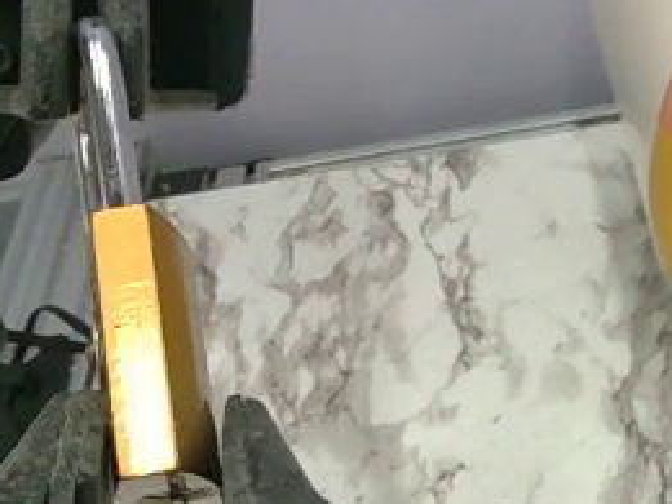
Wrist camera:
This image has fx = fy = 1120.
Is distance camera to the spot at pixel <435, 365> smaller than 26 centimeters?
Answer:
no
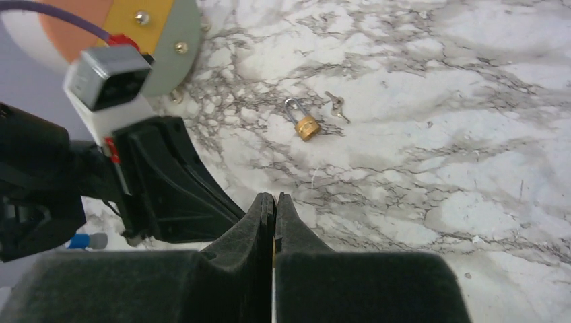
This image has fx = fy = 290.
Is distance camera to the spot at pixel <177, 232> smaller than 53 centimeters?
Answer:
yes
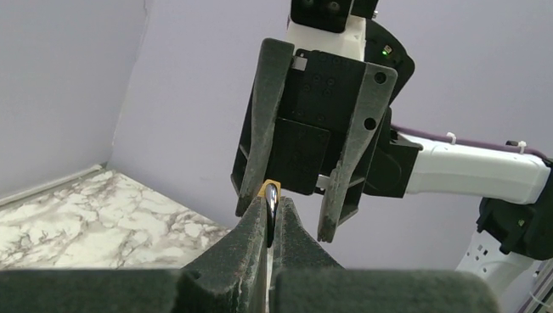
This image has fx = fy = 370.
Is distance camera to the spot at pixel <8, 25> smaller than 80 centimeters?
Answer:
yes
